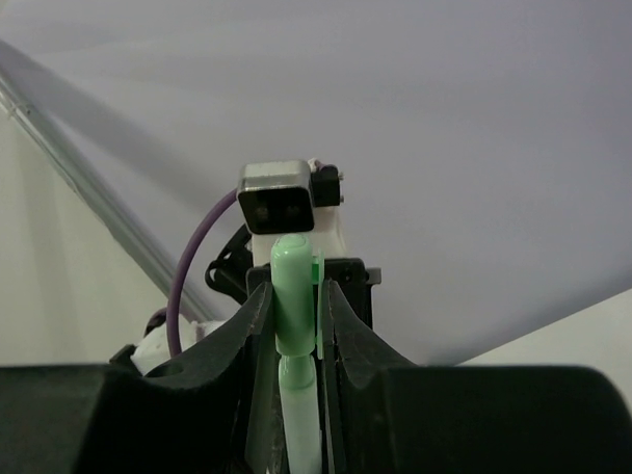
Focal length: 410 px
the point at (x=451, y=143) depth (from camera): 57.7 centimeters
depth excess of the point at (x=157, y=156) over the point at (x=278, y=306): 59.4 centimeters
the point at (x=291, y=134) depth value: 63.1 centimeters
farther item, the point at (x=59, y=234) vs the point at (x=347, y=410): The point at (x=59, y=234)
the point at (x=278, y=306)–the point at (x=291, y=134) distance: 54.4 centimeters
camera depth of the point at (x=62, y=161): 72.1 centimeters
